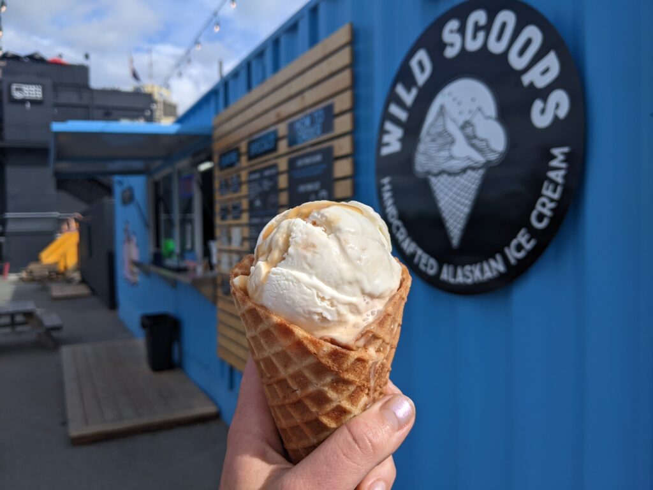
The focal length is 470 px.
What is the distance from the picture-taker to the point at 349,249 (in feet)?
4.36

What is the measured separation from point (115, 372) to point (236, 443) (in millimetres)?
6345

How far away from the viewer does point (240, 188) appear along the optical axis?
5035 mm

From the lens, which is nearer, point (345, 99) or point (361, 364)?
point (361, 364)

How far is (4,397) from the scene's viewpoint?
6422 millimetres

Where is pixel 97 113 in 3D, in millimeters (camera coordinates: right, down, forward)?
(-12193, -7023, 25266)

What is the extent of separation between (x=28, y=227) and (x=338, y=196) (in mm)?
24285

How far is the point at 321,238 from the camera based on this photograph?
133 cm

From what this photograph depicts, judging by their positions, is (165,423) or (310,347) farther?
(165,423)

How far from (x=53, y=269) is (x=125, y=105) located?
9.84m

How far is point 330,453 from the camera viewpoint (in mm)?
1258

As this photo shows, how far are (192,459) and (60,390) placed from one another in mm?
3226

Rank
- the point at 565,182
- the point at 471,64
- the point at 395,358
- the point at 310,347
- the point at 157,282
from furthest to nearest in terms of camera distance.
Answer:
the point at 157,282, the point at 395,358, the point at 471,64, the point at 565,182, the point at 310,347

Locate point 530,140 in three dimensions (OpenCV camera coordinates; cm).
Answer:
(88, -45, 204)

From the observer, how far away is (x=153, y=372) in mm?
7082

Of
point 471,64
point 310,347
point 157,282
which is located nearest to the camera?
point 310,347

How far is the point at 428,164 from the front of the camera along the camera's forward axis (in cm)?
262

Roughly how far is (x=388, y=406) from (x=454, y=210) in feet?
4.52

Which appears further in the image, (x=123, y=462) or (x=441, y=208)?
(x=123, y=462)

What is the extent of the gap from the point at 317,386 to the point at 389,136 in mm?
1919

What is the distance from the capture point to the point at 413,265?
2.76 metres

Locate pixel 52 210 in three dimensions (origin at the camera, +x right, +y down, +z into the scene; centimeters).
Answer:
(-1356, -172, 2345)

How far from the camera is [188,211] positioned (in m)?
7.42
